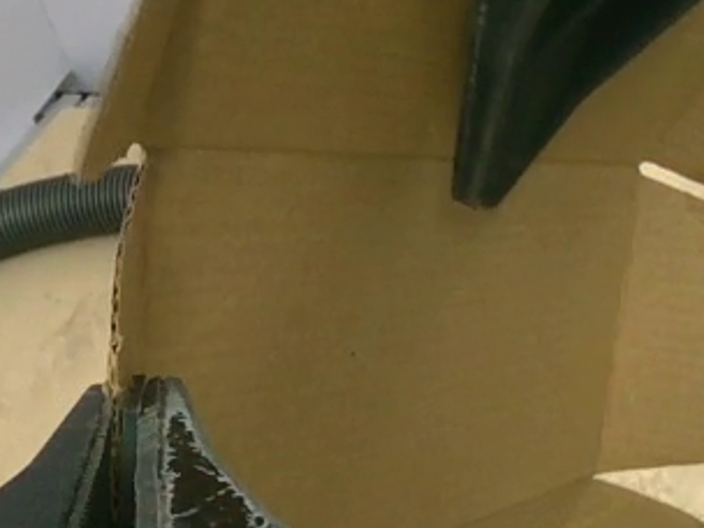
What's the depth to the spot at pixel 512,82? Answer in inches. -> 6.9
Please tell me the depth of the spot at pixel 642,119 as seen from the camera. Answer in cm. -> 23.6
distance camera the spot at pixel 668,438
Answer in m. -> 0.284
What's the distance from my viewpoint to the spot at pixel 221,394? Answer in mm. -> 173
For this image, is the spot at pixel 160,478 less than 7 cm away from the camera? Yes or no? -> no
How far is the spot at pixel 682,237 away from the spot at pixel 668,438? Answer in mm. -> 56
